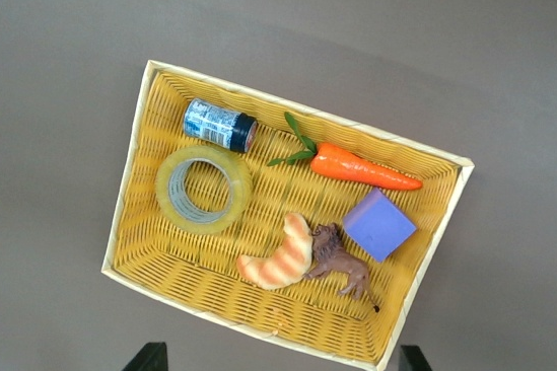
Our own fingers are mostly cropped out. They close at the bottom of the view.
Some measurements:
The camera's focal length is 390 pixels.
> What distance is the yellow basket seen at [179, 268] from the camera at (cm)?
54.5
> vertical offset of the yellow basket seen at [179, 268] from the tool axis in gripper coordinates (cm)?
down by 6.3
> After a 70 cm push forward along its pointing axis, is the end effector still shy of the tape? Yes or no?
no
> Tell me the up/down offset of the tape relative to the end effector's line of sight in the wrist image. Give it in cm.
up by 2.2
